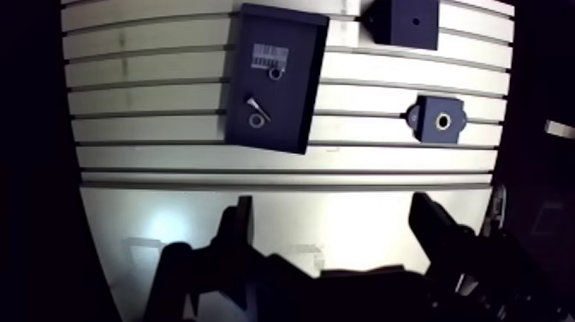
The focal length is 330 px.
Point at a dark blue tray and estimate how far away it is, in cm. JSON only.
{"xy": [295, 93], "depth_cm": 48.8}
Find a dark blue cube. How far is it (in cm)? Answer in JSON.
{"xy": [403, 22], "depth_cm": 38.8}
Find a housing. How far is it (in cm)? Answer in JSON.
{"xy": [440, 121], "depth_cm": 49.2}
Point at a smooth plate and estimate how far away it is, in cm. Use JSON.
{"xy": [171, 223], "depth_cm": 56.3}
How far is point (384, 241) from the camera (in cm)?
58.5
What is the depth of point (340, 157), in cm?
53.2
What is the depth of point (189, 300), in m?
0.098
